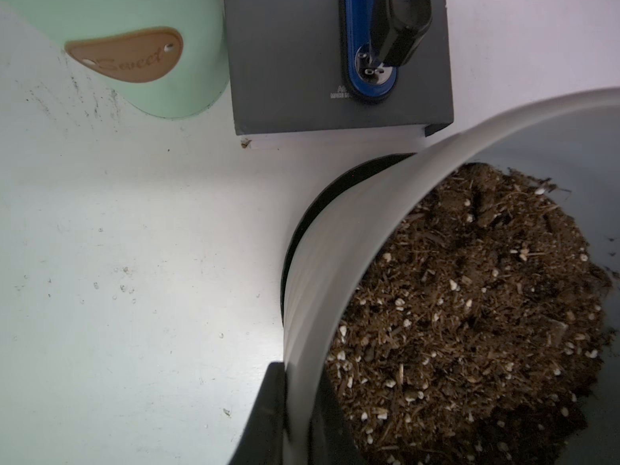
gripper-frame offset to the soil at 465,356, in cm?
right: 9.8, down: 4.8 and forward: 4.4
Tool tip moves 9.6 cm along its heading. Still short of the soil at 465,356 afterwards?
No.
